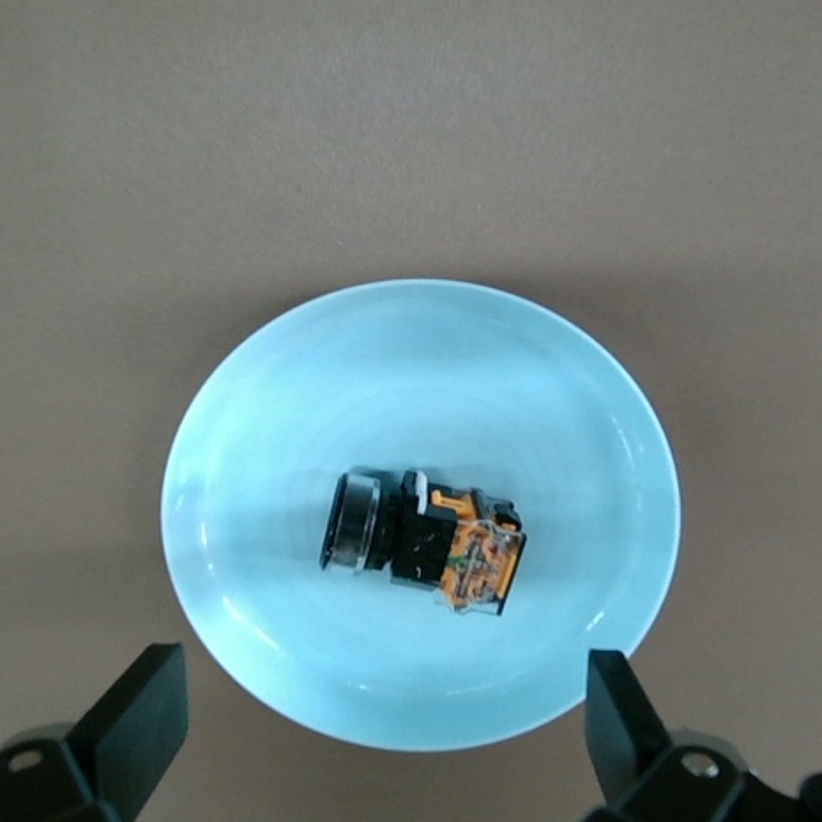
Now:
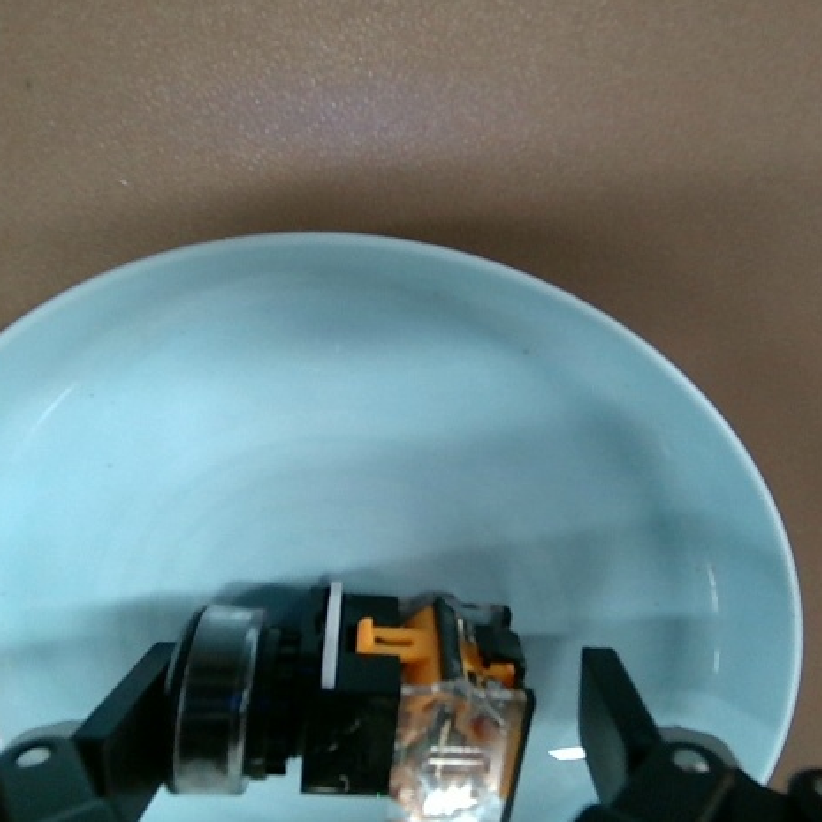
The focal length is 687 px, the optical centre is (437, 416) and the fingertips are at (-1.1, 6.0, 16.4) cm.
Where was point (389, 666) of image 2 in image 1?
[450, 513]
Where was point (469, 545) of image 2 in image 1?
[496, 460]
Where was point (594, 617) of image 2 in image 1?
[566, 508]
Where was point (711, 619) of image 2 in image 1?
[634, 513]
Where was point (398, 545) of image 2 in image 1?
[456, 455]
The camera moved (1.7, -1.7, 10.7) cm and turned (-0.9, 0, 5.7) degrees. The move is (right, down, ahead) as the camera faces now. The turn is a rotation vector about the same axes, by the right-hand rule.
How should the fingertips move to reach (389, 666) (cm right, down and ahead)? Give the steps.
In image 1: (450, 513)
Lens distortion: small
Corrected for the turn = (450, 513) rotated by (0.9, 0, -5.7) degrees = (459, 500)
Parallax in y = 500 - 666 = -166 px
Pixels from centre = 500 - 416 = 84 px
Depth = (focal length × move down - pixels from centre × move ahead) / parallax = (687 × (-1.7) - 84 × 10.7) / (-166) = (-1167.9 - 898.8) / (-166) = -2066.7 / (-166) = 12.4 cm
Right of the camera = (x - centre x) × depth / focal length = (389 - 437) × 12.4 / 687 = -0.9 cm
Down from the camera = (y - centre y) × depth / focal length = (666 - 416) × 12.4 / 687 = 4.5 cm
From the fingertips = (right, down, depth) - fingertips = (-0.9, 4.5, 12.4) - (-1.1, 6.0, 16.4) = (0.2, -1.5, -4.0) cm
Between the fingers? no
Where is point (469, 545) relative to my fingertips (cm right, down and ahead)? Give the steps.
In image 1: (496, 460)
Lens distortion: small
Corrected for the turn = (496, 460) rotated by (0.9, 0, -5.7) degrees = (499, 443)
Parallax in y = 443 - 545 = -102 px
Pixels from centre = 443 - 416 = 27 px
Depth = (focal length × move down - pixels from centre × move ahead) / parallax = (687 × (-1.7) - 27 × 10.7) / (-102) = (-1167.9 - 288.9) / (-102) = -1456.8 / (-102) = 14.3 cm
Right of the camera = (x - centre x) × depth / focal length = (469 - 437) × 14.3 / 687 = 0.7 cm
Down from the camera = (y - centre y) × depth / focal length = (545 - 416) × 14.3 / 687 = 2.7 cm
From the fingertips = (right, down, depth) - fingertips = (0.7, 2.7, 14.3) - (-1.1, 6.0, 16.4) = (1.8, -3.3, -2.1) cm
Between the fingers? no
